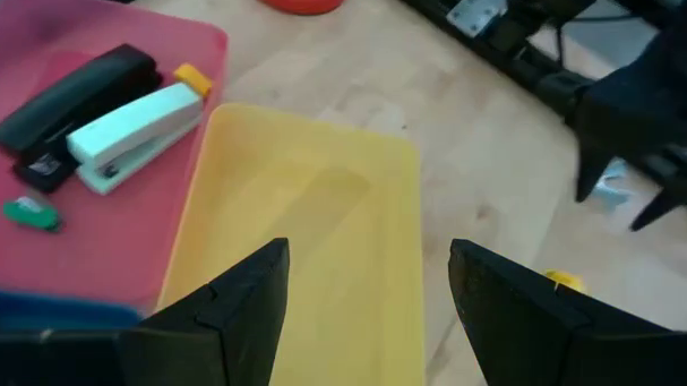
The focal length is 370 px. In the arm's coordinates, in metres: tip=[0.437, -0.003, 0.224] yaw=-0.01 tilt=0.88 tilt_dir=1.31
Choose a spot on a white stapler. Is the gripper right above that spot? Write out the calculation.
White stapler: pixel (137, 131)
Where the gripper would land: (267, 335)
Offset right in the image ≈ -0.124 m
Offset up in the image ≈ 0.147 m
Image right, in the arm's axes = (cos(yaw), sin(yaw)) = (cos(-0.01), sin(-0.01)) = (1.000, -0.010)
Image up, in the arm's axes = (-sin(yaw), cos(yaw)) = (0.010, 1.000)
Move = offset right × image right + offset up × image up = -0.124 × (1.000, -0.010) + 0.147 × (0.010, 1.000) = (-0.123, 0.148) m
New position = tip + move = (0.437, -0.003) + (-0.123, 0.148) = (0.314, 0.145) m
Distance to move = √((-0.123)² + 0.148²) = 0.192 m
Lined up (within 0.02 m)? 0.192 ≥ 0.02, so no
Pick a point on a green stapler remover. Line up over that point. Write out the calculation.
Green stapler remover: pixel (29, 214)
Where the gripper would land: (267, 335)
Offset right in the image ≈ -0.193 m
Offset up in the image ≈ 0.081 m
Image right, in the arm's axes = (cos(yaw), sin(yaw)) = (cos(-0.01), sin(-0.01)) = (1.000, -0.010)
Image up, in the arm's axes = (-sin(yaw), cos(yaw)) = (0.010, 1.000)
Move = offset right × image right + offset up × image up = -0.193 × (1.000, -0.010) + 0.081 × (0.010, 1.000) = (-0.192, 0.083) m
New position = tip + move = (0.437, -0.003) + (-0.192, 0.083) = (0.245, 0.080) m
Distance to move = √((-0.192)² + 0.083²) = 0.209 m
Lined up before the move (within 0.02 m)? 0.209 ≥ 0.02, so no
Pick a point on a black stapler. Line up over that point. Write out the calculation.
Black stapler: pixel (75, 92)
Where the gripper would land: (267, 335)
Offset right in the image ≈ -0.178 m
Offset up in the image ≈ 0.175 m
Image right, in the arm's axes = (cos(yaw), sin(yaw)) = (cos(-0.01), sin(-0.01)) = (1.000, -0.010)
Image up, in the arm's axes = (-sin(yaw), cos(yaw)) = (0.010, 1.000)
Move = offset right × image right + offset up × image up = -0.178 × (1.000, -0.010) + 0.175 × (0.010, 1.000) = (-0.176, 0.177) m
New position = tip + move = (0.437, -0.003) + (-0.176, 0.177) = (0.261, 0.174) m
Distance to move = √((-0.176)² + 0.177²) = 0.250 m
Lined up before the move (within 0.02 m)? 0.250 ≥ 0.02, so no
